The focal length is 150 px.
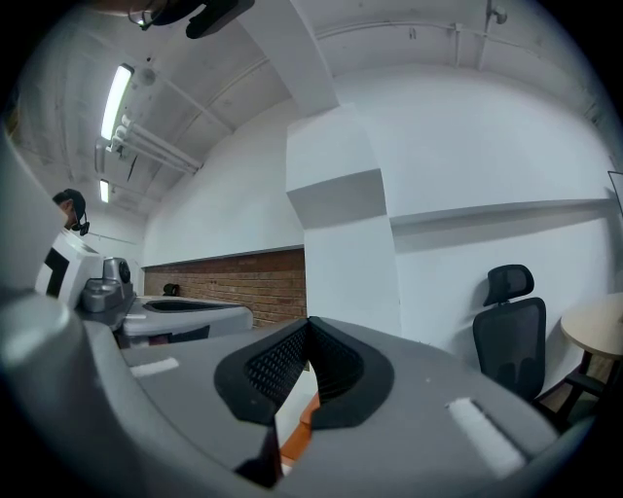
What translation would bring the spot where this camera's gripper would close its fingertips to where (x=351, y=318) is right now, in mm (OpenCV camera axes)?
(179, 249, 468)

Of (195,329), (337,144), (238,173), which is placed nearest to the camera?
(195,329)

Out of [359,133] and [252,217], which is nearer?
[359,133]

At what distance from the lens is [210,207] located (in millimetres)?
1258

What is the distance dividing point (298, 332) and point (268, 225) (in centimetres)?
88.3

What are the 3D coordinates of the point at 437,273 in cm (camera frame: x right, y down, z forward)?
(64.2, 13.4, 60.4)

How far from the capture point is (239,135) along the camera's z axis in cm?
136.7

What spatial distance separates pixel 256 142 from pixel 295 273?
4.169 feet

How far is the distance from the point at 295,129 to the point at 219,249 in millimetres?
1019

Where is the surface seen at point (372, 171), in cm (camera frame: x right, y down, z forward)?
(22.9, -28.5, 49.0)

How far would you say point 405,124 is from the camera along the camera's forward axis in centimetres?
63.2

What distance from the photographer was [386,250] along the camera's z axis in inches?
22.24

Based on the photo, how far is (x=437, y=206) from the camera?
1.705 feet

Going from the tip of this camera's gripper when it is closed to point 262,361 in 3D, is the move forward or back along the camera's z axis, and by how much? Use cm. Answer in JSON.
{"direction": "back", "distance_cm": 5.0}

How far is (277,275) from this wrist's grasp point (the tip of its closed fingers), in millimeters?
911

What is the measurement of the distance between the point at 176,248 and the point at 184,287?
0.52 meters

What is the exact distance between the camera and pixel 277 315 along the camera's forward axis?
93.2cm

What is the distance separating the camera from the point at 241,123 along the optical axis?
1.41 meters

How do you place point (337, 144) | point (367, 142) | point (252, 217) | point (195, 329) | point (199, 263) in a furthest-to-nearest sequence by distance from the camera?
point (199, 263), point (252, 217), point (337, 144), point (367, 142), point (195, 329)

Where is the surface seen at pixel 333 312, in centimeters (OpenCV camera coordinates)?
(9.8, 28.8, 61.1)

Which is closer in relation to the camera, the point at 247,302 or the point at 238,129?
the point at 247,302

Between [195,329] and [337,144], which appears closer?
[195,329]

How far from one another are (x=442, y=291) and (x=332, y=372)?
839 mm

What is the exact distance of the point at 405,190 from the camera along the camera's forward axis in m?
0.59

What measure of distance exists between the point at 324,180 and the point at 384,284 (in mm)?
485

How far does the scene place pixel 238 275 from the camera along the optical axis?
1.13 meters

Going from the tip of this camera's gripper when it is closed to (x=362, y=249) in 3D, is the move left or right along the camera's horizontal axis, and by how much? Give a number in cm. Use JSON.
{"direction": "right", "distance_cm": 22.6}
